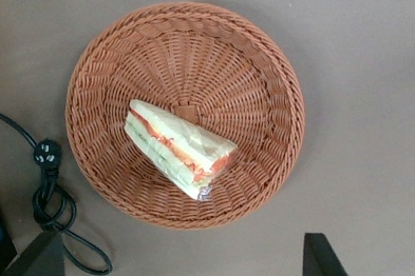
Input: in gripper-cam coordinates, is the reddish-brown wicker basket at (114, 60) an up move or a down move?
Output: up
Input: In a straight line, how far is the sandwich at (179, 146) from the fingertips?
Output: 0.299 m
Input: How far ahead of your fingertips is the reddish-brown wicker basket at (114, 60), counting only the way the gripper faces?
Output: 0.362 m
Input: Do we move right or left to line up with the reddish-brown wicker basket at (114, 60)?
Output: left
